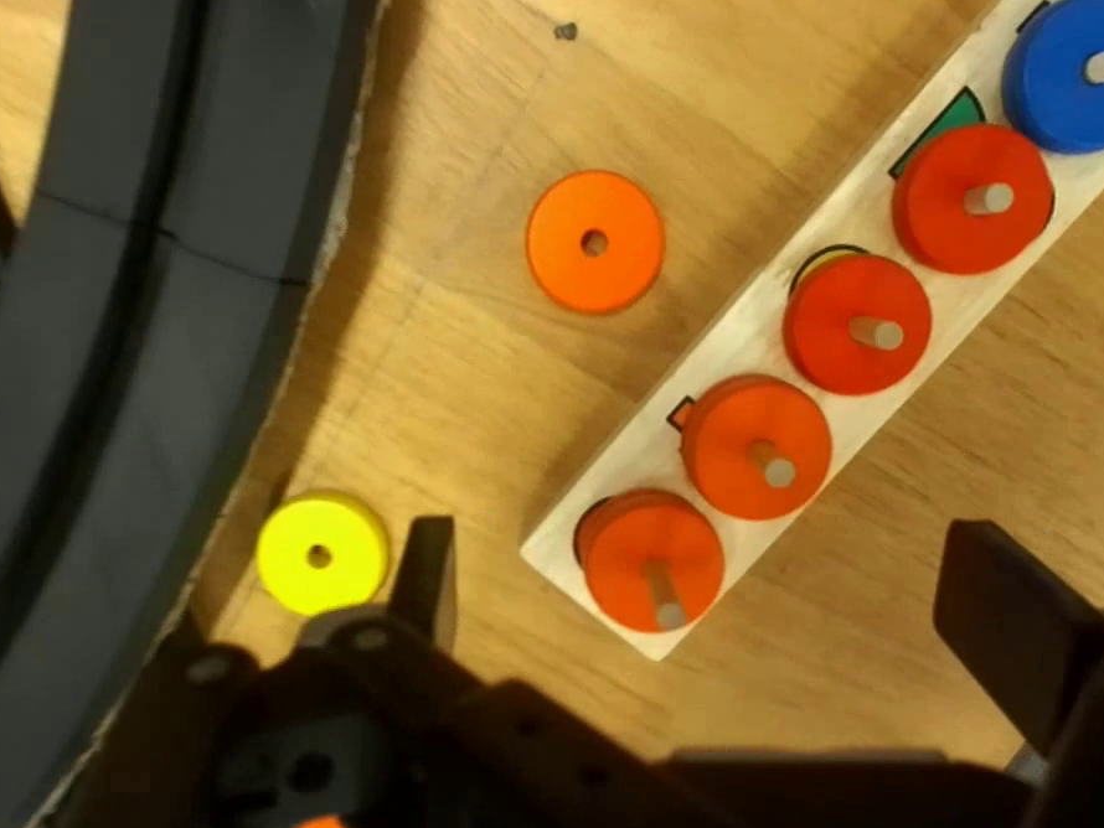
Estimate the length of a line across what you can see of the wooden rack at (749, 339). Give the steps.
Actual span ≈ 5.3 cm
Opposite edges: (793, 235), (937, 367)
Apparent span = √((937 - 793)² + (367 - 235)²) = 195 px
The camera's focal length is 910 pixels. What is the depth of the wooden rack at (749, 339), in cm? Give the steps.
Depth = focal length × actual span / apparent span = 910 × 5.3 / 195 = 24.7 cm
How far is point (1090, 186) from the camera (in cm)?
23.5
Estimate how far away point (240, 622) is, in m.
0.276
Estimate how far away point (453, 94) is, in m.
0.245
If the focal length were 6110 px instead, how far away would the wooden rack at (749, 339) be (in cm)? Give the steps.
Depth = focal length × actual span / apparent span = 6110 × 5.3 / 195 = 166.1 cm
